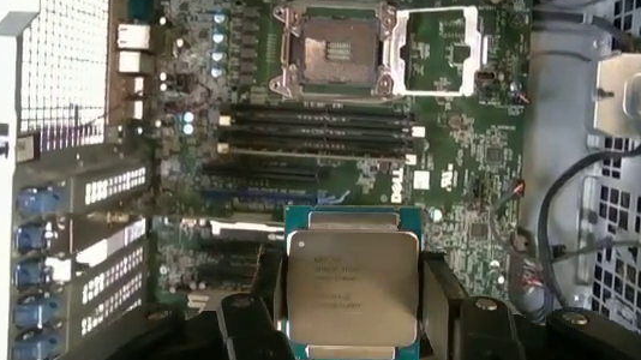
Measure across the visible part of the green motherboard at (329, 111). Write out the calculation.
Real size ~ 28.2 cm
Edges: (156, 111), (522, 113)
Size in the image = sqrt((522 - 156)**2 + (113 - 111)**2) = 366 px
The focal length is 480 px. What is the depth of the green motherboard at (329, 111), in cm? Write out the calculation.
Distance = focal length * real size / size in the image = 480 * 28.2 / 366 = 37.0 cm
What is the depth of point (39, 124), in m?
0.262
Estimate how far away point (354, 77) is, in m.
0.361
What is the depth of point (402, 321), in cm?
15.6
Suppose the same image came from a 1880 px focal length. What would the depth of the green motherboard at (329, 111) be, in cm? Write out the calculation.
Distance = focal length * real size / size in the image = 1880 * 28.2 / 366 = 144.9 cm
